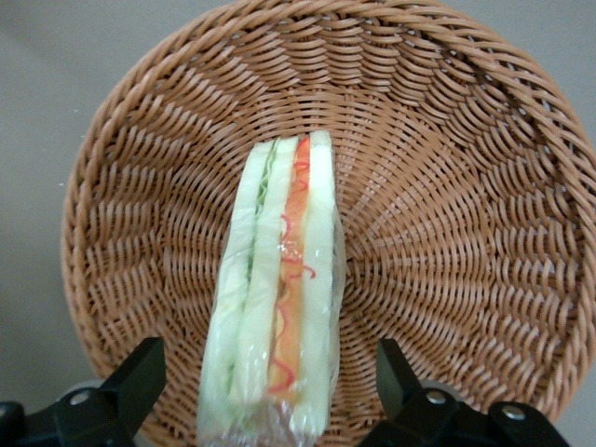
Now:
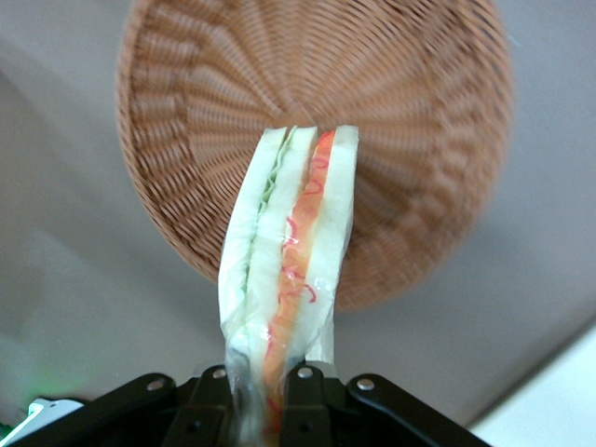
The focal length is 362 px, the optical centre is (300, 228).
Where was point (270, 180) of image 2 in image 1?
moved
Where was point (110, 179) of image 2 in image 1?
[30, 289]
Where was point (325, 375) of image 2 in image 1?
on the gripper
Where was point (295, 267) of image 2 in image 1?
moved
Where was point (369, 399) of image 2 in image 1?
on the gripper
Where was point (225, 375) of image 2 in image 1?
on the gripper
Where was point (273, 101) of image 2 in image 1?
hidden
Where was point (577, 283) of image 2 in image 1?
out of view
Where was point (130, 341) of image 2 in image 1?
out of view
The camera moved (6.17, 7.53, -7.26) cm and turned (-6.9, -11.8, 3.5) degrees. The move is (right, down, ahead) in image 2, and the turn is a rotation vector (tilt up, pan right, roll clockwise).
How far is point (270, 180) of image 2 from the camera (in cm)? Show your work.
Same point in image 1: it moved, so can't triangulate
Depth by eye: about 16.7 cm
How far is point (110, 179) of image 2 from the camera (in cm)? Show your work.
Same point in image 1: (30, 289)
Lens distortion: small
Without the rotation = (30, 289) rotated by (6.9, 11.8, -3.5) degrees = (137, 252)
Parallax in y = 252 - 179 = 73 px
Pixels from centre = 252 - 228 = 24 px
Depth = (focal length * move down - pixels from centre * move ahead) / parallax = (362 * 7.53 - 24 * (-7.26)) / 73 = (2725.86 - (-174.24)) / 73 = 2900.1 / 73 = 39.7 cm
